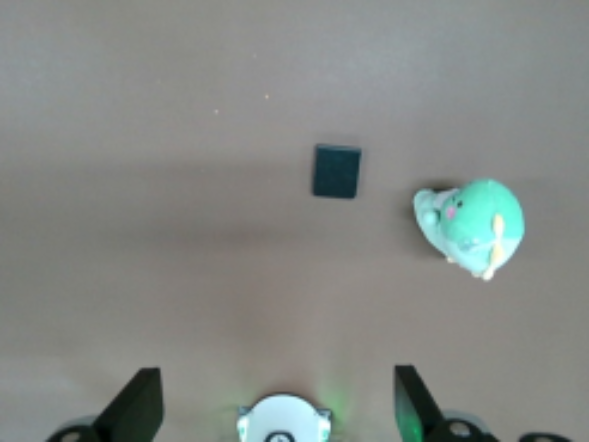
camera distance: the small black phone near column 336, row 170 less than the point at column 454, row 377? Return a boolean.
True
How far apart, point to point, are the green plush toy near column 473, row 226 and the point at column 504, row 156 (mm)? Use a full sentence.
A straight line from the green plush toy near column 473, row 226 to the point at column 504, row 156 would be 216 millimeters long.
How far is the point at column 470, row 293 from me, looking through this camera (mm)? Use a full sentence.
The camera's distance to the point at column 470, row 293 comes out to 703 millimeters.
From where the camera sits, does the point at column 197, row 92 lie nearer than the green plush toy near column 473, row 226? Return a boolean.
False
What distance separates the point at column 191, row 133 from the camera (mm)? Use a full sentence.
From where the picture was taken, the point at column 191, row 133 is about 644 millimeters away.
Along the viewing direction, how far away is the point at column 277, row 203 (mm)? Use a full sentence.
The image puts the point at column 277, row 203 at a depth of 671 millimeters.
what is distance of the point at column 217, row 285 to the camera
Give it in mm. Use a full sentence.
The distance between the lens and the point at column 217, row 285 is 718 millimeters.
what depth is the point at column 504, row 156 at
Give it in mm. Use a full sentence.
The distance from the camera to the point at column 504, row 156 is 633 millimeters.
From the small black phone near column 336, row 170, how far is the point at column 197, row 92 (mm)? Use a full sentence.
The actual distance between the small black phone near column 336, row 170 and the point at column 197, row 92 is close to 251 millimeters.
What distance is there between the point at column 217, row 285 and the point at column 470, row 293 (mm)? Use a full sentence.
Between the point at column 217, row 285 and the point at column 470, row 293, the distance is 459 millimeters.
